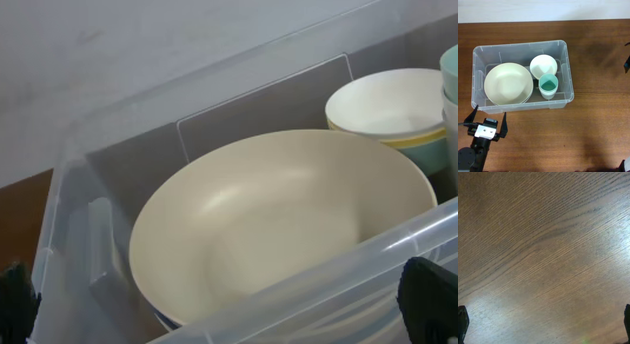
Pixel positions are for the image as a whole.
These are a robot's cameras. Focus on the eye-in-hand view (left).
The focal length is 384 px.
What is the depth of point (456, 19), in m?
0.36
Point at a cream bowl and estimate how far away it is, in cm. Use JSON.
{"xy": [280, 220], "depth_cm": 31.5}
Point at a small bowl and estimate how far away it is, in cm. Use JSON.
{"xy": [392, 107], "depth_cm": 39.5}
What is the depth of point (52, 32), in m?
0.54
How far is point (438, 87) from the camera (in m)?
0.36
